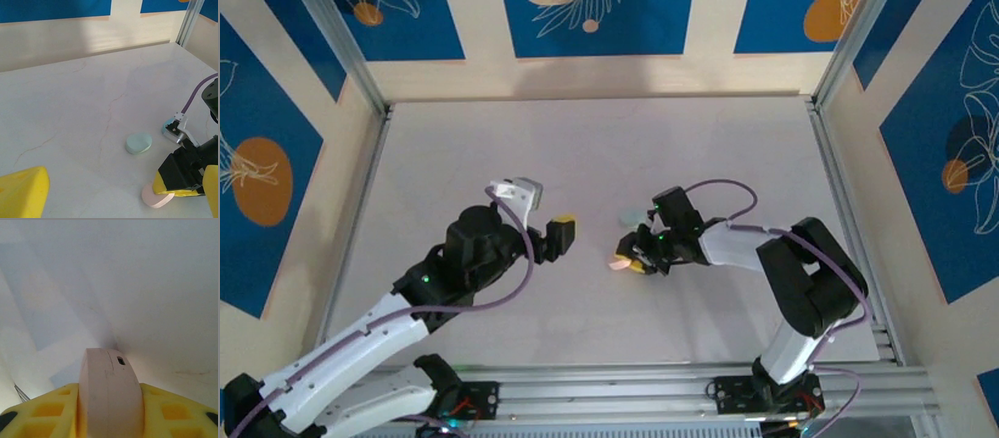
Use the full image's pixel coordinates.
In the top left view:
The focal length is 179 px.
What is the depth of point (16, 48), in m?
0.511
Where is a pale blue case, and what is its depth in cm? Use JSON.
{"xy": [139, 143], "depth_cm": 39.4}
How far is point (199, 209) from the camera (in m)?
0.328
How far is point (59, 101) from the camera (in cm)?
46.7
